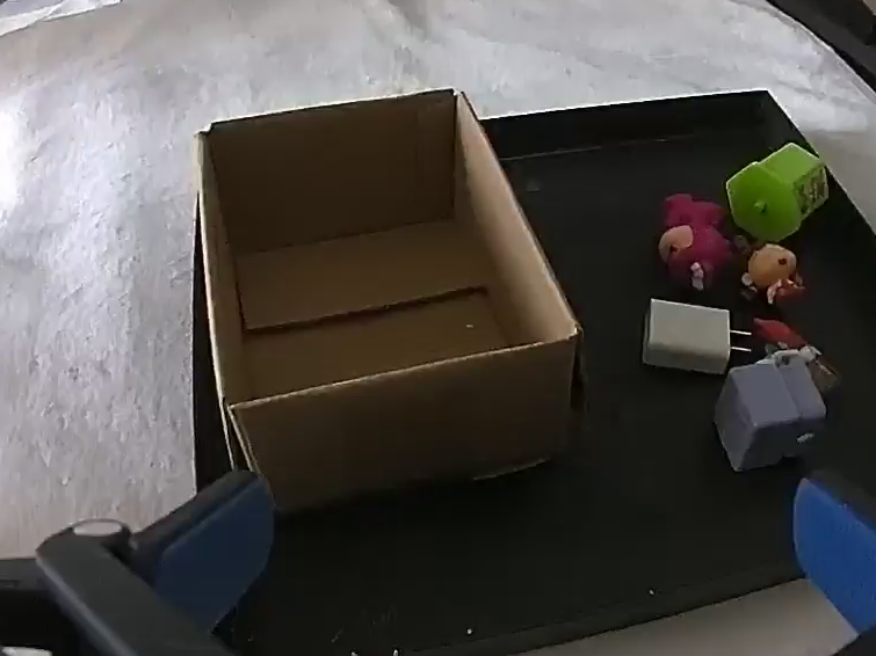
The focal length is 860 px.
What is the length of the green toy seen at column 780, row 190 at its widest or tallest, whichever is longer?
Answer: 0.067 metres.
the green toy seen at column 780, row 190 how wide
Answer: 0.047 metres.
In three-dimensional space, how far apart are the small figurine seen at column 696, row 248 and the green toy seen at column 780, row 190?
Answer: 0.069 metres.
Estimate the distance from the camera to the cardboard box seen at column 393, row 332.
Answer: 0.459 metres.
